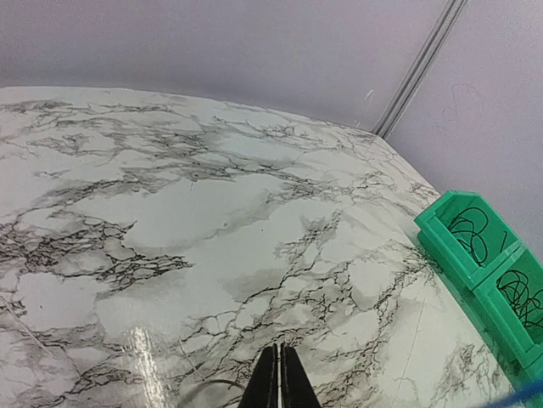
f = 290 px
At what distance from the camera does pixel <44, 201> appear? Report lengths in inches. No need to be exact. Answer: 7 in.
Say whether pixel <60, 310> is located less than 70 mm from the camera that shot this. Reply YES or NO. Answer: NO.
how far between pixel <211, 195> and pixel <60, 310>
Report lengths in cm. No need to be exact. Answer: 17 cm.
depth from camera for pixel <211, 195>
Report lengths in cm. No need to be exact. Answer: 27 cm.
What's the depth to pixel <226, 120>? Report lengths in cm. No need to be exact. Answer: 40 cm.
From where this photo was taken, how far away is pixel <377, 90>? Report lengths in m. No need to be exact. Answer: 0.63 m.
